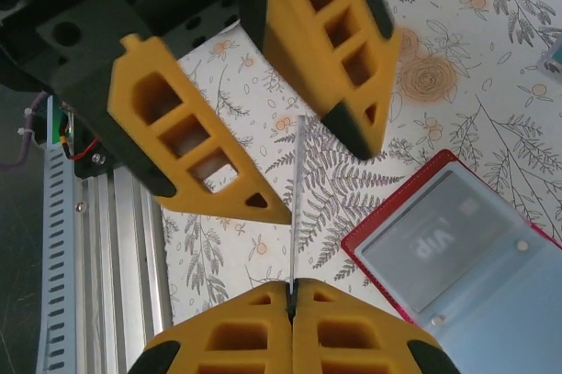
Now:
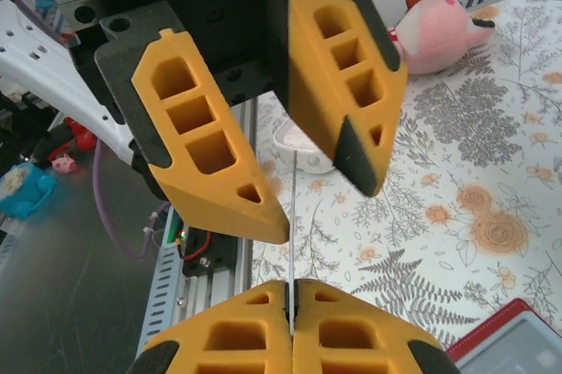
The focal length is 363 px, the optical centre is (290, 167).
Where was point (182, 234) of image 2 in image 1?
[68, 130]
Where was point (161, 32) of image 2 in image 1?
moved
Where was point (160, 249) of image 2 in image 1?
[45, 152]
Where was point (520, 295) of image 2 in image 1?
[446, 146]
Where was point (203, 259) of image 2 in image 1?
[96, 156]
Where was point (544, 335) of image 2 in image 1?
[468, 184]
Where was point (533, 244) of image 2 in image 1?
[463, 87]
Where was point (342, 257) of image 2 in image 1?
[255, 130]
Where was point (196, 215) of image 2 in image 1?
moved
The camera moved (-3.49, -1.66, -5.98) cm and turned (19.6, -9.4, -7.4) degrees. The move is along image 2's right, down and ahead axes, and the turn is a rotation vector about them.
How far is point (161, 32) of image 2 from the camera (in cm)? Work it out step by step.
In image 1: it moved, so can't triangulate
Depth ≈ 10.2 cm
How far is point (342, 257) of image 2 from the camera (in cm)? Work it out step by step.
In image 1: (255, 130)
Lens distortion: small
Corrected for the turn = (255, 130) rotated by (-19.6, 9.4, 7.4) degrees = (312, 256)
Parallax in x = 312 - 342 = -30 px
Pixels from centre = 312 - 290 = 22 px
Depth = (focal length × move right - pixels from centre × move ahead) / parallax = (363 × (-3.49) - 22 × (-5.98)) / (-30) = (-1266.87 - (-131.56)) / (-30) = -1135.31 / (-30) = 37.8 cm
